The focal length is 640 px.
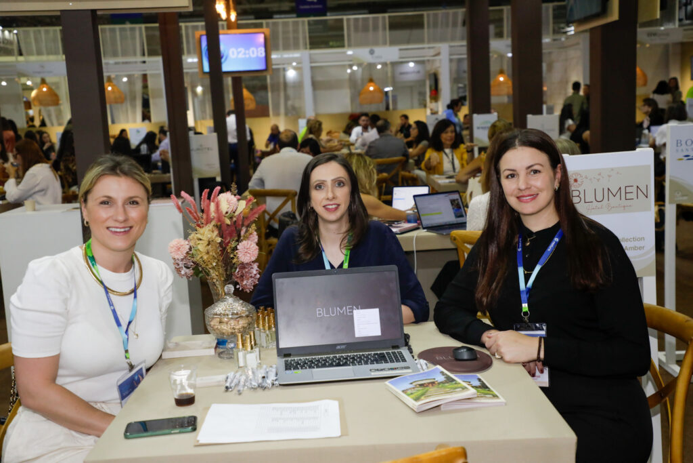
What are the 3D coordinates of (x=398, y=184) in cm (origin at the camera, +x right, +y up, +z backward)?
(68, 62, -837)

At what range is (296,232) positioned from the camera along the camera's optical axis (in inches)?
106

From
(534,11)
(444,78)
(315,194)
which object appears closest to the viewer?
(315,194)

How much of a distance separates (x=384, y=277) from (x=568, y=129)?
10.6 metres

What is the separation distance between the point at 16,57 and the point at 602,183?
14062mm

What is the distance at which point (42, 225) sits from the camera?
3.78 metres

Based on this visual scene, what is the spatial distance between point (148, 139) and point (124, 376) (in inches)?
433

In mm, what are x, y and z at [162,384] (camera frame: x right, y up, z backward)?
(-543, -450, -1893)

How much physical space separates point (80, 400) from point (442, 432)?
1.06 meters

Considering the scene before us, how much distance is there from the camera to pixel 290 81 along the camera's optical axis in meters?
16.8

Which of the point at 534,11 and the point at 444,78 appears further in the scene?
the point at 444,78

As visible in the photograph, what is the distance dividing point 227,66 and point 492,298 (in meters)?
8.14

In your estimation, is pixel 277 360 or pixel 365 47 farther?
pixel 365 47

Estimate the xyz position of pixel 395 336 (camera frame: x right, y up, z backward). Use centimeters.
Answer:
(15, -33, -202)

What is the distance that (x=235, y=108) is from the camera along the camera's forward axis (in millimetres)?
10531

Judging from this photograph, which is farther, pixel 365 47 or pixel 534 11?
pixel 365 47

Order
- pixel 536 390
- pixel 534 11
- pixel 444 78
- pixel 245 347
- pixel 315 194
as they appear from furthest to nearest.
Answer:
pixel 444 78 → pixel 534 11 → pixel 315 194 → pixel 245 347 → pixel 536 390

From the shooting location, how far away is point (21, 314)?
1825 mm

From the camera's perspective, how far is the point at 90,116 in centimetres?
377

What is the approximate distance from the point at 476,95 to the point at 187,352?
8.43 metres

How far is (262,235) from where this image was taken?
5875mm

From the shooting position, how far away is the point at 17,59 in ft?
46.8

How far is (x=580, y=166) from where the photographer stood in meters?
2.76
